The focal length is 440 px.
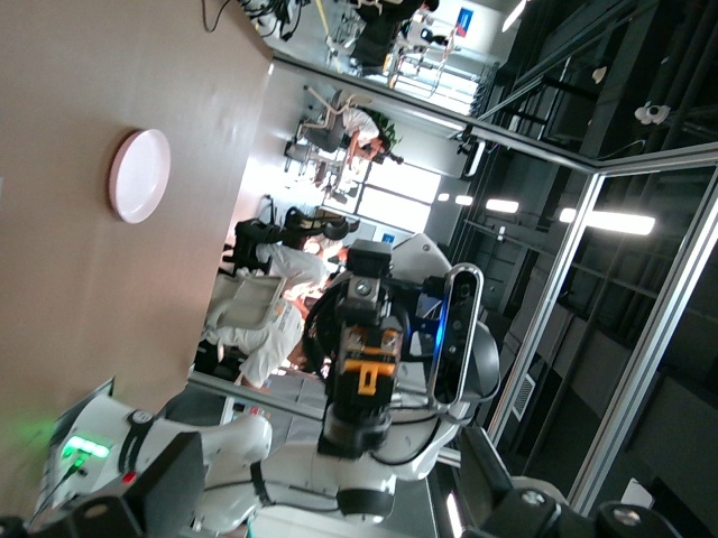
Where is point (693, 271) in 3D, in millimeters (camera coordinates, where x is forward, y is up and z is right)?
(1025, 5, 789)

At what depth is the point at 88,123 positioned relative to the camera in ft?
2.21

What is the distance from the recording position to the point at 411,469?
545 mm

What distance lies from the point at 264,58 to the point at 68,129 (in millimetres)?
925

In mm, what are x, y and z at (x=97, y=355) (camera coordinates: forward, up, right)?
(914, -174, -563)

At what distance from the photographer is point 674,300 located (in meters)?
1.04

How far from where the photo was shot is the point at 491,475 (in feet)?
0.39

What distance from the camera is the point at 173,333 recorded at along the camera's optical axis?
52.76 inches

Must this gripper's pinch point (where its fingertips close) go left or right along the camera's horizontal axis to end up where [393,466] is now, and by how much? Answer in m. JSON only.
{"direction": "right", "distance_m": 0.049}

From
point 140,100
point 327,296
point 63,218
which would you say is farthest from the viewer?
point 140,100

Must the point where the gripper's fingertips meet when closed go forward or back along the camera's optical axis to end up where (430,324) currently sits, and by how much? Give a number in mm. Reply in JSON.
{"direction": "forward", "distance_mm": 186}

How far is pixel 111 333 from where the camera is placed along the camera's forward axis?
0.95 metres

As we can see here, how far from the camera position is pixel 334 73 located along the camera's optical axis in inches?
57.88

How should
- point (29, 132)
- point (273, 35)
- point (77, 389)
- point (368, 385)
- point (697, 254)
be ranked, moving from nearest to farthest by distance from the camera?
point (368, 385), point (29, 132), point (77, 389), point (697, 254), point (273, 35)

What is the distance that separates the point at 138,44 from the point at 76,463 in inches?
32.17

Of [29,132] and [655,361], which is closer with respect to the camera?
[29,132]

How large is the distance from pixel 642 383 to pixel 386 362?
1.03 metres

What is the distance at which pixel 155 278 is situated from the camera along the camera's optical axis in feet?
3.58

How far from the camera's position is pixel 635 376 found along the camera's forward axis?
105.4 cm

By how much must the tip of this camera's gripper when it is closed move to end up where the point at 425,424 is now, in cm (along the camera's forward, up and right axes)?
(36.8, -12.2, 8.8)

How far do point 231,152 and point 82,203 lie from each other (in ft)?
2.33

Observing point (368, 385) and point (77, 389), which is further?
point (77, 389)

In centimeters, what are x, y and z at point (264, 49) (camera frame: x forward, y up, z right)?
(138.1, 71.7, -31.4)

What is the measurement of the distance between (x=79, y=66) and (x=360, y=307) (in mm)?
610

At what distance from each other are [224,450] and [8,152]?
621mm

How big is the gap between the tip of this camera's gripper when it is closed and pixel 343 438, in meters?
0.16

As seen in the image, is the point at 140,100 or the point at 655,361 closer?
the point at 140,100
